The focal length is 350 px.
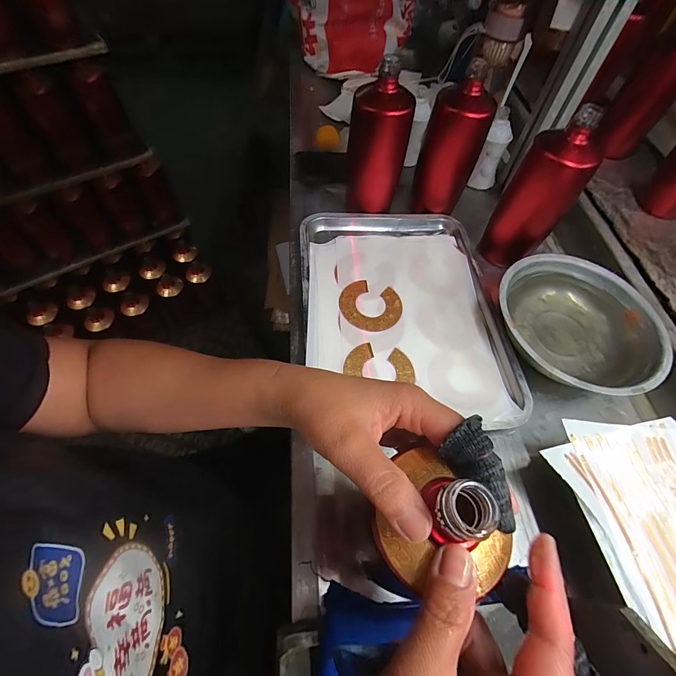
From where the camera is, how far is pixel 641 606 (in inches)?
10.57

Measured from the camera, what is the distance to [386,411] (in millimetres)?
204

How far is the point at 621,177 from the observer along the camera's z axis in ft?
2.13

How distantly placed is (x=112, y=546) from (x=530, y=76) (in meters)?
0.94

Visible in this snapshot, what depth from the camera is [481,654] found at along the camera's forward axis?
17.6 centimetres

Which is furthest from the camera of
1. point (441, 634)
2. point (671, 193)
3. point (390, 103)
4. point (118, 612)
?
point (671, 193)

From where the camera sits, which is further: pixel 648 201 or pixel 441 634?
pixel 648 201

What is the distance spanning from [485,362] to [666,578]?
241 millimetres

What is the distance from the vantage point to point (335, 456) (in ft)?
0.61

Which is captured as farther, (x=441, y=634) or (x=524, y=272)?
(x=524, y=272)

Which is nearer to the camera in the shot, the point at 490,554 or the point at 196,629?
the point at 490,554

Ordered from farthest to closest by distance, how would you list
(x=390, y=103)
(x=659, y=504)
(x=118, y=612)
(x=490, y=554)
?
(x=390, y=103) > (x=659, y=504) > (x=118, y=612) > (x=490, y=554)

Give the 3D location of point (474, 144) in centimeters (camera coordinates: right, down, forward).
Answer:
(19.3, -27.4, 49.1)

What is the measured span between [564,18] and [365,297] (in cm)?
45.1

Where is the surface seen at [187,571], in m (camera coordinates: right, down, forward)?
(-0.126, 0.195, 0.290)

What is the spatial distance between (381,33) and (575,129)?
62.8 cm

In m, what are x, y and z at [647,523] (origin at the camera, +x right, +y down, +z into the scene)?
(0.277, 0.166, 0.312)

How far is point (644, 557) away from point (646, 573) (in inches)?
0.50

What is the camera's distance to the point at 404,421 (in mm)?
206

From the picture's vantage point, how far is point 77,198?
0.91 metres

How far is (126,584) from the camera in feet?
0.73

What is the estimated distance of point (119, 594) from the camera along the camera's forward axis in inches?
8.49

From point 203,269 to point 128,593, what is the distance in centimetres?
97.2
